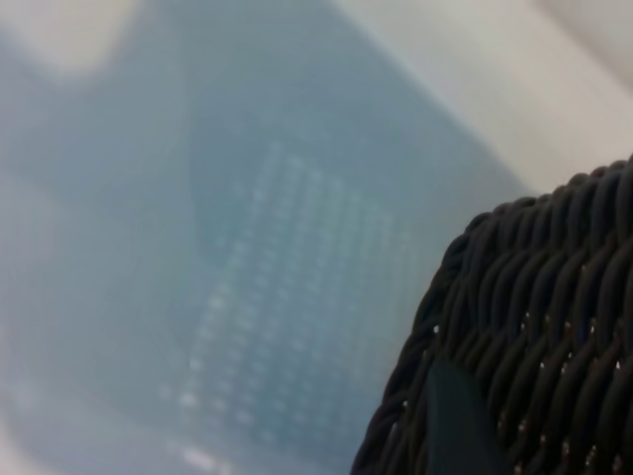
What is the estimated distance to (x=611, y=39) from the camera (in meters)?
0.26

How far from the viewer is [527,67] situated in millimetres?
240

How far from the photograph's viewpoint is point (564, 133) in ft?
0.80

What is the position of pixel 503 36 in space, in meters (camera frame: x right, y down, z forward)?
(0.083, -0.085, 0.236)

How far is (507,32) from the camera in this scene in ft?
0.78

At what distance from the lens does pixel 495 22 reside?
0.769 ft

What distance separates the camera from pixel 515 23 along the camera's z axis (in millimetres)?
241

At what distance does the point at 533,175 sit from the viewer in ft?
0.75

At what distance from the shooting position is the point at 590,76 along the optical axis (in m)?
0.26

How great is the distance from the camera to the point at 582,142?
249 millimetres
